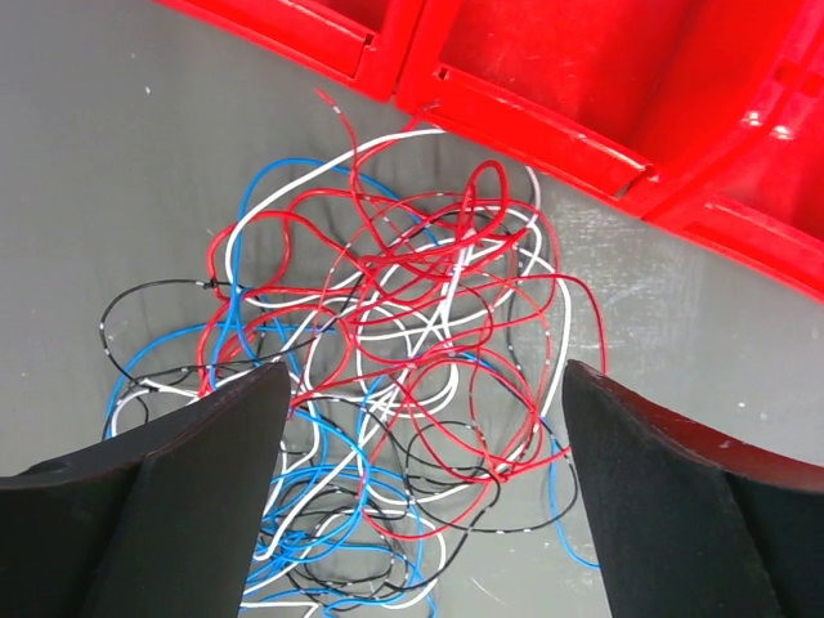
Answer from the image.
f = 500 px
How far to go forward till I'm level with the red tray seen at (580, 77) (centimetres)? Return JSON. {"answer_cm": 14.9}
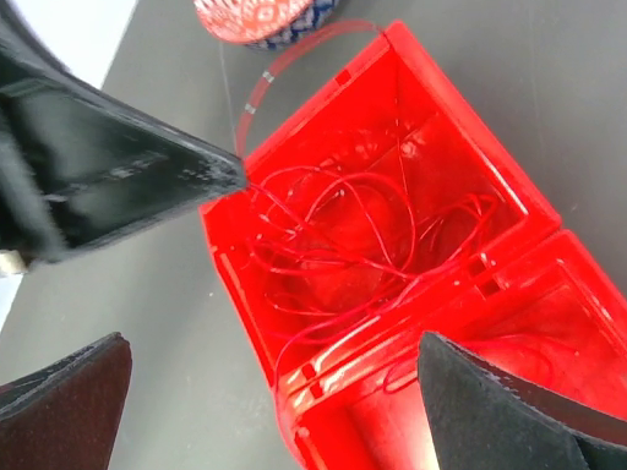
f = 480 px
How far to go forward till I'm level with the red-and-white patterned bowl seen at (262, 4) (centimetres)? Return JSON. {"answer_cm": 29.5}
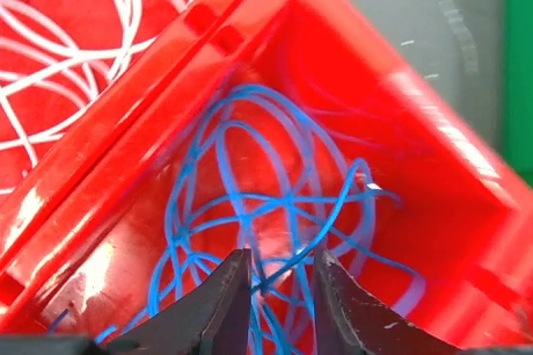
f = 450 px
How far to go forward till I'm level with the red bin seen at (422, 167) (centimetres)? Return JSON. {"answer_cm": 3.6}
